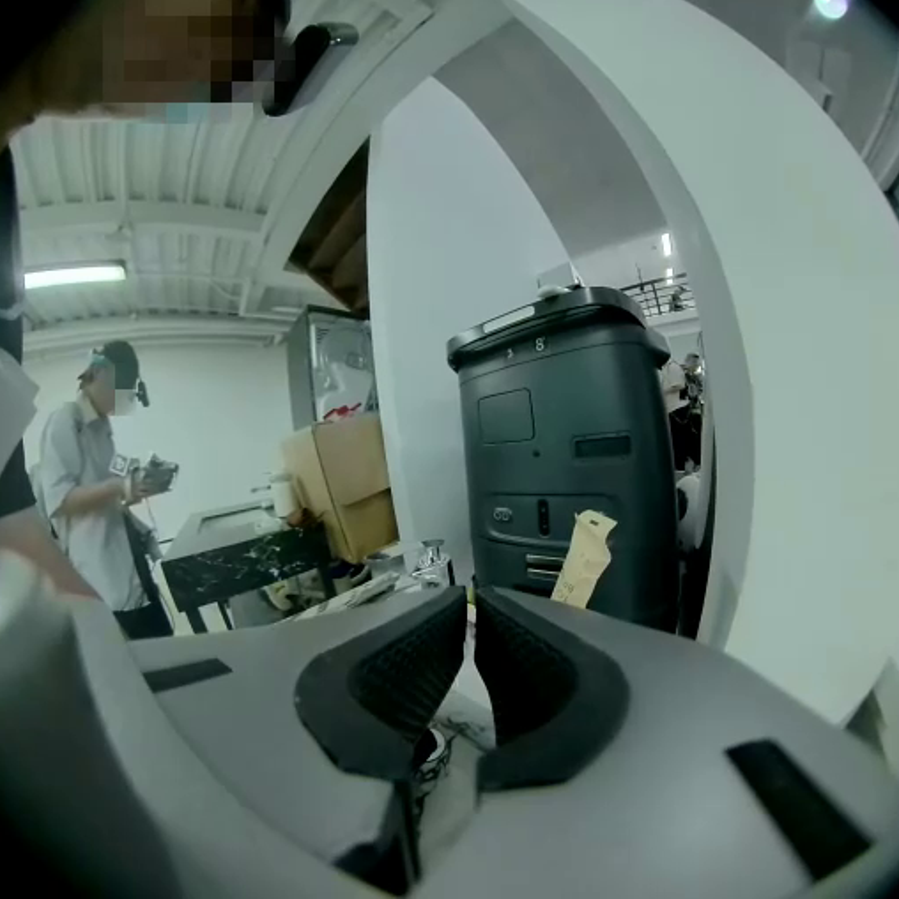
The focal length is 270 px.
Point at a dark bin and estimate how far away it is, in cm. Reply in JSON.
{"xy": [570, 455], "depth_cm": 56.0}
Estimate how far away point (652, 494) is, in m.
0.502
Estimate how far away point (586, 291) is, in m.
0.455
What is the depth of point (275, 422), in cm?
268.4
